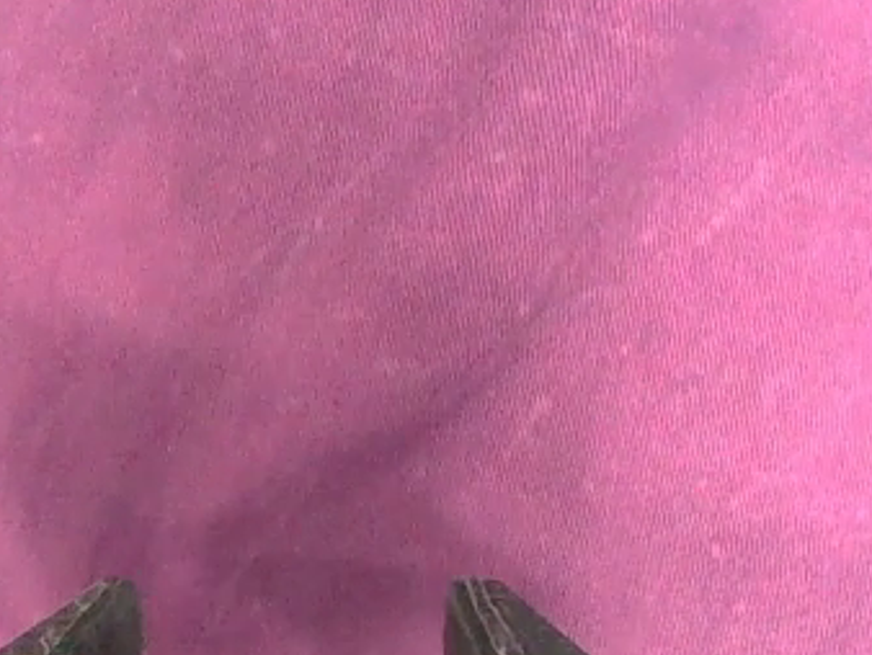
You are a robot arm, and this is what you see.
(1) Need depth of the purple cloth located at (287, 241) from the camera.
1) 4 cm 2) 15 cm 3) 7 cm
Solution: 2
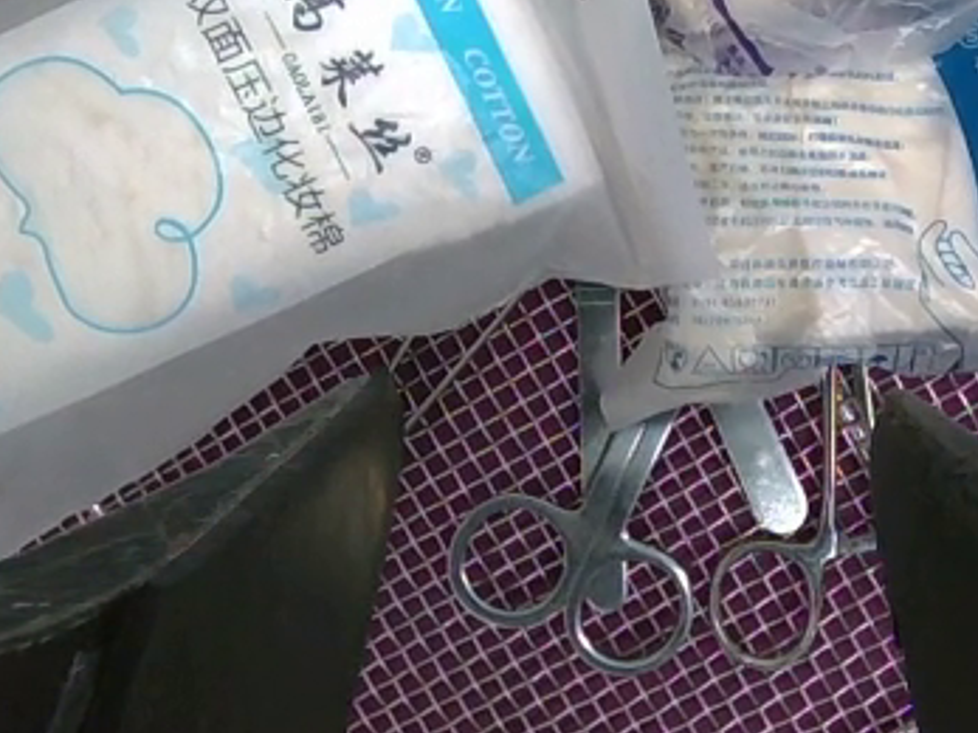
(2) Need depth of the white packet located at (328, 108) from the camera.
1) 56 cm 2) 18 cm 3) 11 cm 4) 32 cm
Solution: 2
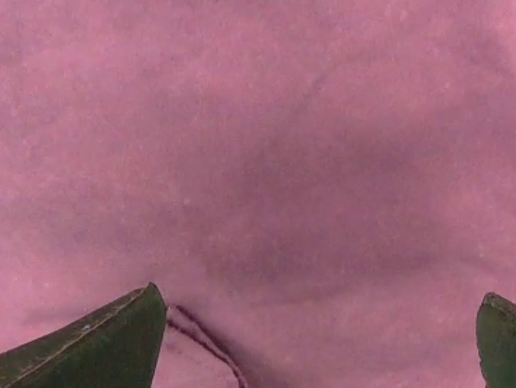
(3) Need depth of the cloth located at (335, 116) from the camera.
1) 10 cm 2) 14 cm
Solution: 2
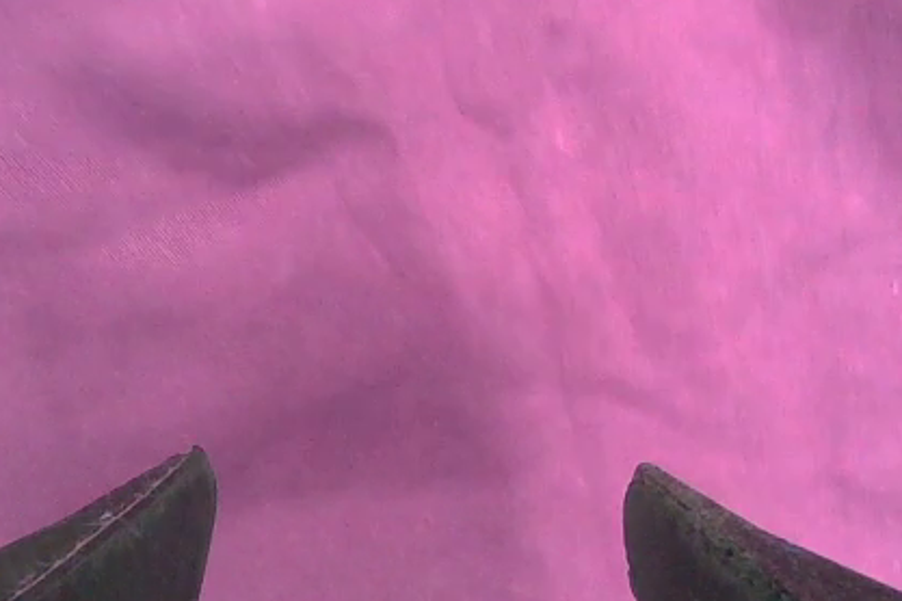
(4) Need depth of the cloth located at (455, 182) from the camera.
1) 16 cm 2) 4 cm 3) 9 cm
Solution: 1
